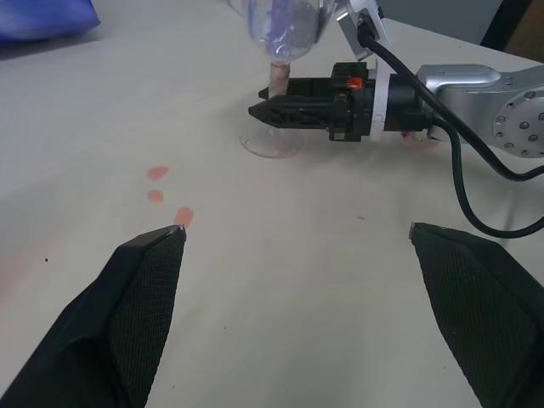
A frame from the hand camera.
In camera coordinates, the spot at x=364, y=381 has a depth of 18.8 cm.
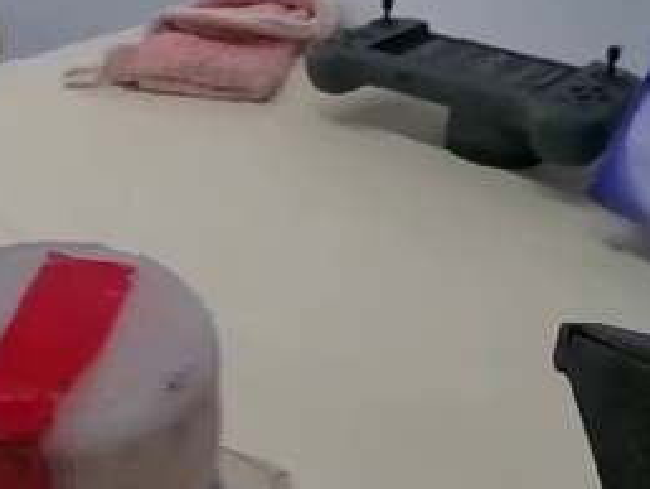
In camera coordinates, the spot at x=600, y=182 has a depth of 57.9 cm.
